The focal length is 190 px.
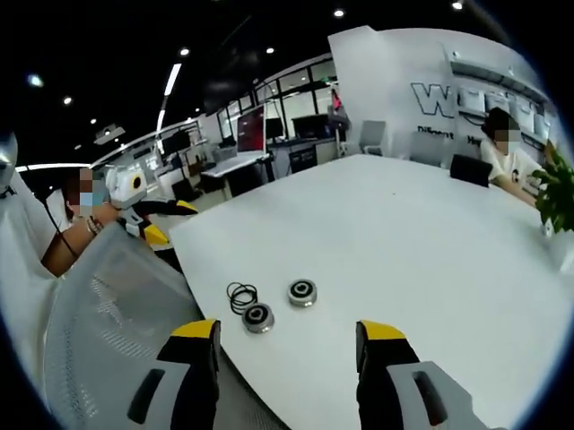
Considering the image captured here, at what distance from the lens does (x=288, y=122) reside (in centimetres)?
377.2

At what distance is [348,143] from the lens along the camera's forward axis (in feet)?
7.834

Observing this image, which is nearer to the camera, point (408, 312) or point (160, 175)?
point (408, 312)

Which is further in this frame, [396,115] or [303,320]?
[396,115]

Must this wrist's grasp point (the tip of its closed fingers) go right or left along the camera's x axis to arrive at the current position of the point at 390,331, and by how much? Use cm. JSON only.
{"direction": "right", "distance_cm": 5.2}

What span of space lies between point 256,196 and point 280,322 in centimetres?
51.9

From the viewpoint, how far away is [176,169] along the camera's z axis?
3.297m

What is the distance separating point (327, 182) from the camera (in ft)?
2.298

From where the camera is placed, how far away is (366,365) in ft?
0.215

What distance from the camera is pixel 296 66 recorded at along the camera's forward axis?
2795mm

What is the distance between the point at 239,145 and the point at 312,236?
0.834 meters

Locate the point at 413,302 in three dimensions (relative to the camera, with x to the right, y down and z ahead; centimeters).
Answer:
(17.5, 10.3, 21.2)

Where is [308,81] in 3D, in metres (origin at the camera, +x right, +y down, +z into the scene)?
(0.388, -3.001, 2.972)

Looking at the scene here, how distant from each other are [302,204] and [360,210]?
16.7cm

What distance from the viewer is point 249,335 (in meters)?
0.218

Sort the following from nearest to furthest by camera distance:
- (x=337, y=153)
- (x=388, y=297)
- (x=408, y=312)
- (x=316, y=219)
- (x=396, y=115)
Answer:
(x=408, y=312) → (x=388, y=297) → (x=316, y=219) → (x=396, y=115) → (x=337, y=153)

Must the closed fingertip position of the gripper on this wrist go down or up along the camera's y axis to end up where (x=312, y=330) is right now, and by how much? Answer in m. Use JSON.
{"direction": "down", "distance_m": 0.066}

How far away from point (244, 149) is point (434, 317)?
3.366 feet

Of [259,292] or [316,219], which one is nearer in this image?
[259,292]

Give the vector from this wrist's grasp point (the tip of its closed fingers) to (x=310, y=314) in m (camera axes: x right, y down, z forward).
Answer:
(0.025, 0.054, 0.111)

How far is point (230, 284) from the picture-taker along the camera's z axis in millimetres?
309

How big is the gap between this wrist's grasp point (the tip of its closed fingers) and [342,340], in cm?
11.6

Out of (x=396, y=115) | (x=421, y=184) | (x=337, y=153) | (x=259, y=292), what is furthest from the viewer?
(x=337, y=153)

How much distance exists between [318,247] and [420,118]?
243.3 cm

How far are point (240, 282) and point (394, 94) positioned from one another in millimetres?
2581

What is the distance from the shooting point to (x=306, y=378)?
6.27 inches

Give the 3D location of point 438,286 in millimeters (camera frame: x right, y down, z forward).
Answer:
(233, 89, 219)
